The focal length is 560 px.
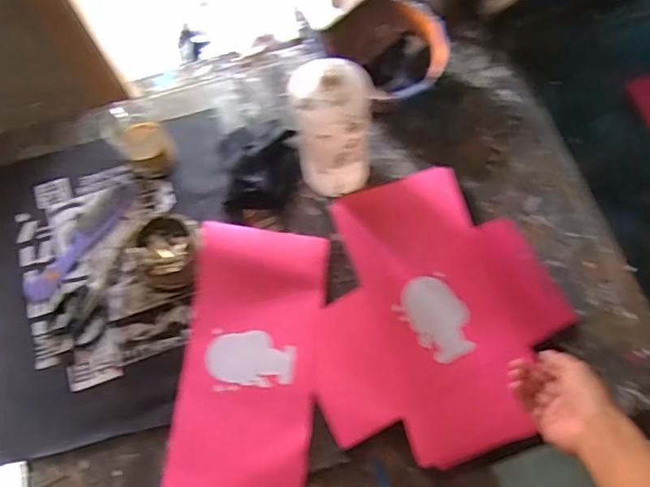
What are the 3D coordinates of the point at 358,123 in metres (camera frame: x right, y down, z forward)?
(0.040, -0.139, 0.644)

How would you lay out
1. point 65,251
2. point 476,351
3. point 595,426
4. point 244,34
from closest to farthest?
point 595,426
point 476,351
point 65,251
point 244,34

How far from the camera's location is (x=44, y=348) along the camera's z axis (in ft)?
2.43

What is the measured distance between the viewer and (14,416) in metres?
0.71

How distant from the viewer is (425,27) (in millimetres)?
784

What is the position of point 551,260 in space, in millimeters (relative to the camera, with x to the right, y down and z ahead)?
(313, 23, 750)

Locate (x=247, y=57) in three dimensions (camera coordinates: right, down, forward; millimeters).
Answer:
(-139, -335, 1010)

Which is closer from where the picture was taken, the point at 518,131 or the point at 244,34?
the point at 518,131

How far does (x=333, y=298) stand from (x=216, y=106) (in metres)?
0.34

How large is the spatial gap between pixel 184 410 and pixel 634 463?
498mm

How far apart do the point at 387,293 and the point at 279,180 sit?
0.735 feet

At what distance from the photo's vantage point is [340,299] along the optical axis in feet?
2.37

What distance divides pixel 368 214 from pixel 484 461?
0.79 meters

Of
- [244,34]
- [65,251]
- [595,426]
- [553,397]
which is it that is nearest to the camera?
[595,426]

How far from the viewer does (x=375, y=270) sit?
0.72 m

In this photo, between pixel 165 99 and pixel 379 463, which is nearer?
pixel 379 463

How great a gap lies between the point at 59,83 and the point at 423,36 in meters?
0.53

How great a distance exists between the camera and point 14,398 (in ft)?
2.37

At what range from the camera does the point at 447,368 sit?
0.67 metres

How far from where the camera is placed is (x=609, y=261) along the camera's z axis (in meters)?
0.73

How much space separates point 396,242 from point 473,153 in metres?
0.21

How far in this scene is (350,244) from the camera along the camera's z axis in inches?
29.16

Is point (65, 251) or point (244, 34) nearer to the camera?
point (65, 251)
